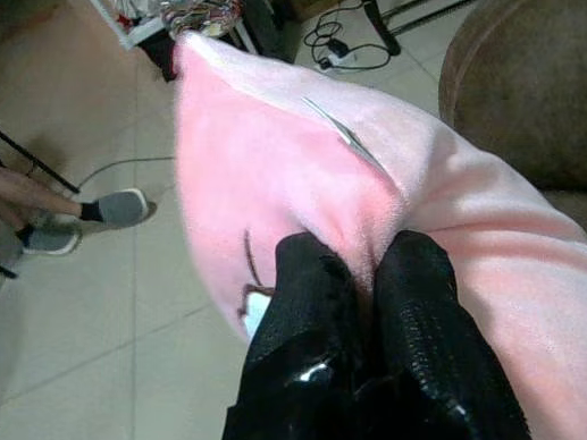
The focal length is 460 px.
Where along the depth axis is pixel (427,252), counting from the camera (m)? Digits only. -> 0.082
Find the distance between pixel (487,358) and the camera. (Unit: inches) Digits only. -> 2.5
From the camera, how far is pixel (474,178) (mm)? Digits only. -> 125
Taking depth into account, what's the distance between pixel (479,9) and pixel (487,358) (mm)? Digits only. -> 607
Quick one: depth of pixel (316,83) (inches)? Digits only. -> 5.8
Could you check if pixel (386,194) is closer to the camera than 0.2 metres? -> Yes
